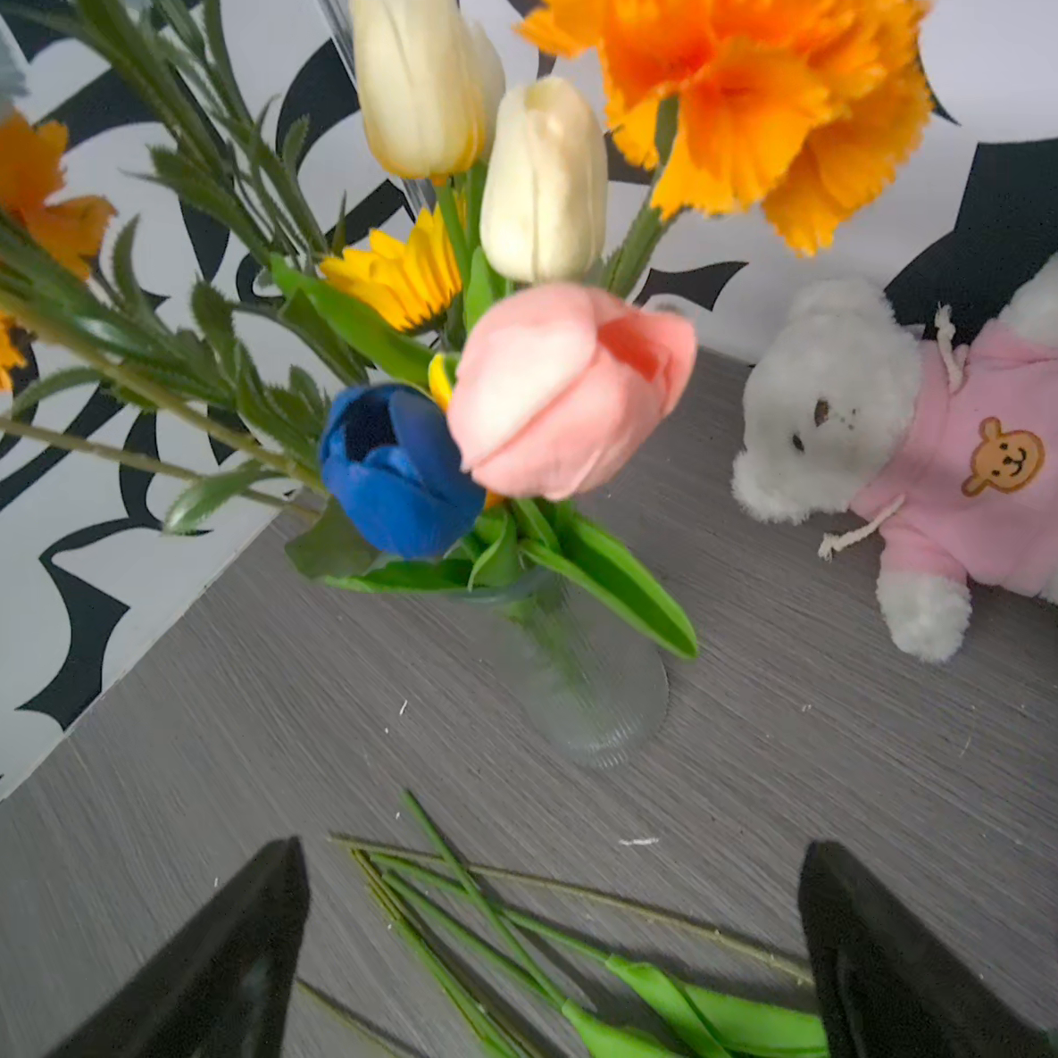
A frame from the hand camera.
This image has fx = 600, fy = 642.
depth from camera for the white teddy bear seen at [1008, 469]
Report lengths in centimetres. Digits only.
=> 31.3
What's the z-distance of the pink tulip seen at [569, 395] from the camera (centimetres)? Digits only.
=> 9.2
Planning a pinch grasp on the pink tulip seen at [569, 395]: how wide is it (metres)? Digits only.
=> 0.034
